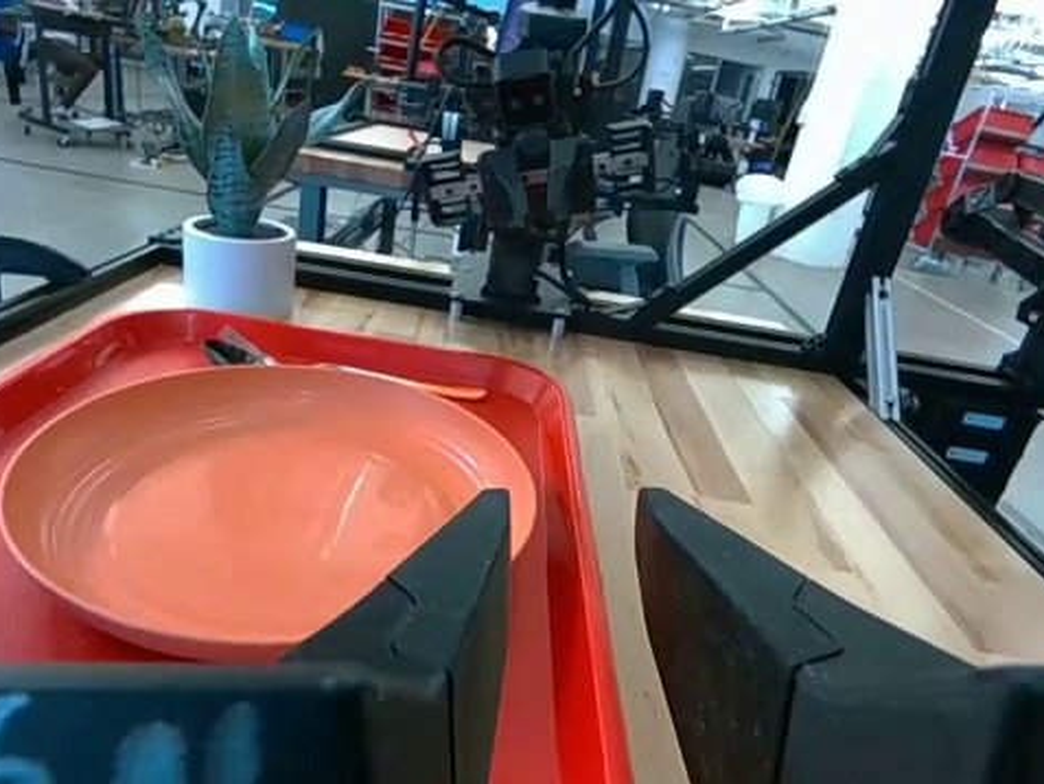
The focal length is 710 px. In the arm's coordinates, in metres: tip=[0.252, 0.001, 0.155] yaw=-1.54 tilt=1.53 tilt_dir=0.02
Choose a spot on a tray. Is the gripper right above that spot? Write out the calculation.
Tray: at (563, 747)
Going straight down, the gripper lands: below the image
Offset right in the image ≈ 0.032 m
Offset up in the image ≈ 0.105 m
Image right, in the arm's axes = (cos(yaw), sin(yaw)) = (cos(-1.54), sin(-1.54)) = (0.031, -1.000)
Image up, in the arm's axes = (-sin(yaw), cos(yaw)) = (1.000, 0.031)
Move = offset right × image right + offset up × image up = 0.032 × (0.031, -1.000) + 0.105 × (1.000, 0.031) = (0.106, -0.029) m
Goal = tip + move = (0.252, 0.001) + (0.106, -0.029) = (0.358, -0.028) m
Length of the move = √(0.106² + (-0.029)²) = 0.110 m
Lined up (within 0.02 m)? 0.110 ≥ 0.02, so no
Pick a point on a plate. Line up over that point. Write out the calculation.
Plate: at (217, 500)
Going straight down, the gripper lands: below the image
Offset right in the image ≈ -0.150 m
Offset up in the image ≈ 0.239 m
Image right, in the arm's axes = (cos(yaw), sin(yaw)) = (cos(-1.54), sin(-1.54)) = (0.031, -1.000)
Image up, in the arm's axes = (-sin(yaw), cos(yaw)) = (1.000, 0.031)
Move = offset right × image right + offset up × image up = -0.150 × (0.031, -1.000) + 0.239 × (1.000, 0.031) = (0.234, 0.157) m
Goal = tip + move = (0.252, 0.001) + (0.234, 0.157) = (0.486, 0.158) m
Length of the move = √(0.234² + 0.157²) = 0.282 m
Lined up already (within 0.02 m)? 0.282 ≥ 0.02, so no
